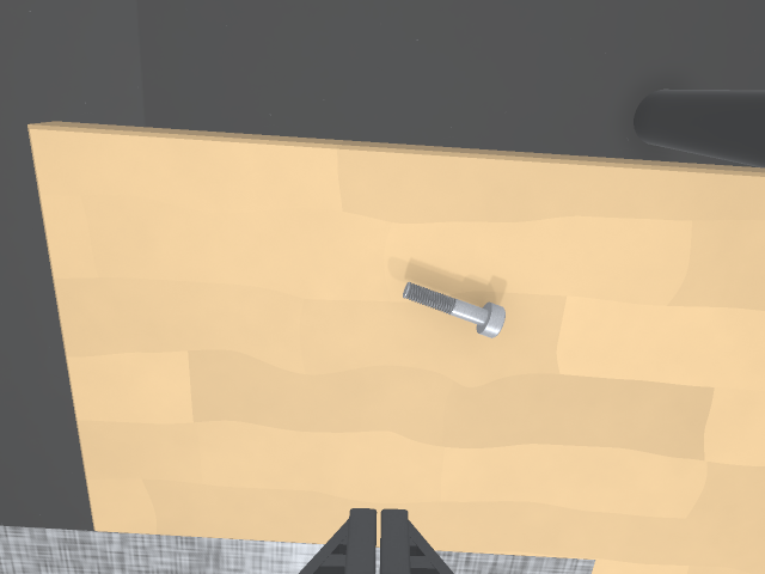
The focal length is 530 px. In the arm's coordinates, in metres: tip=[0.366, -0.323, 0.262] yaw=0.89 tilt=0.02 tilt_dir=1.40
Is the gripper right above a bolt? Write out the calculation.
Bolt: pixel (461, 309)
Spot straight below the gripper: (377, 288)
Offset right in the picture ≈ 0.047 m
Offset up in the picture ≈ -0.007 m
Picture right, in the arm's axes = (cos(yaw), sin(yaw)) = (cos(0.89), sin(0.89)) = (0.629, 0.777)
Picture up, in the arm's axes = (-sin(yaw), cos(yaw)) = (-0.777, 0.629)
Move = offset right * picture right + offset up * picture up = 0.047 * (0.629, 0.777) + (-0.007) * (-0.777, 0.629) = (0.035, 0.032) m
Target = tip + move = (0.366, -0.323) + (0.035, 0.032) = (0.401, -0.291) m
Length of the move = sqrt(0.035^2 + 0.032^2) = 0.047 m
Lined up (within 0.02 m)? 0.047 >= 0.02, so no
